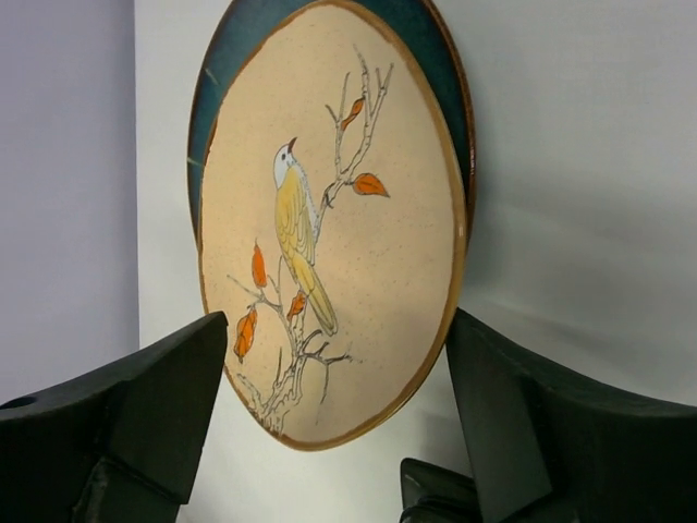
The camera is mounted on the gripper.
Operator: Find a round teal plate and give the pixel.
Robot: (436, 49)
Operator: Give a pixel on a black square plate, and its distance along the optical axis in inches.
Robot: I don't see any black square plate in this image.
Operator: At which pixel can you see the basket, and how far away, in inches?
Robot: This photo doesn't show any basket.
